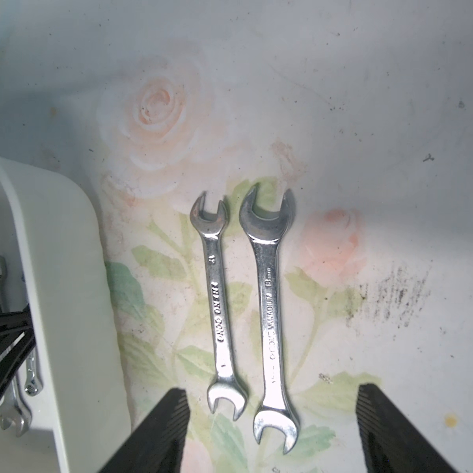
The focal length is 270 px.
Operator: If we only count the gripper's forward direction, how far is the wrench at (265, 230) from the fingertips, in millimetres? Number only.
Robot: 103
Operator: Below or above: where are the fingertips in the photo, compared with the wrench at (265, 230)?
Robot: below
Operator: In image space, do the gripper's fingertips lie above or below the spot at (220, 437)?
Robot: above
